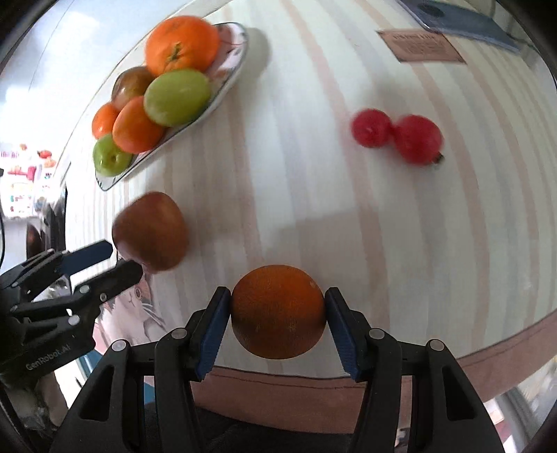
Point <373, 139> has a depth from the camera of 108 mm.
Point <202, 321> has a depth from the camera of 81 mm.
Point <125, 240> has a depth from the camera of 136 mm.
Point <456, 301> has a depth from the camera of 100 mm.
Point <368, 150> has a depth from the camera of 123 mm.
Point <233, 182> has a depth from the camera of 161 mm.
